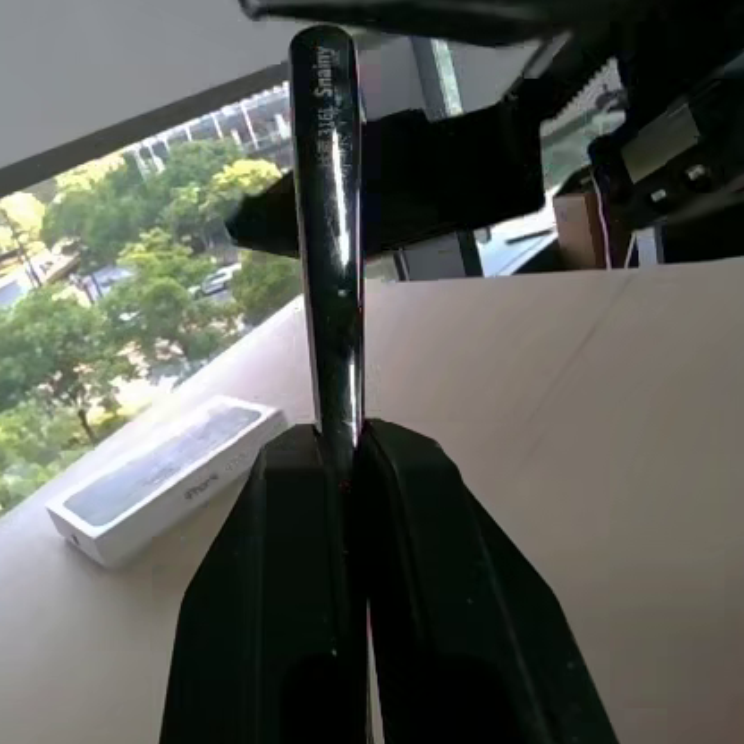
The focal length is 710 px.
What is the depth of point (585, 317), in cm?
52.6
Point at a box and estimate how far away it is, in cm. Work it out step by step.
Location: (149, 490)
Endpoints: (74, 541), (273, 408)
Apparent size = √((273 − 74)² + (541 − 408)²) = 239 px
Actual size ≈ 17.0 cm
Depth = focal length × actual size / apparent size = 710 × 17.0 / 239 = 50.5 cm
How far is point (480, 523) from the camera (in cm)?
7.1
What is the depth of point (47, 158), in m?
0.65
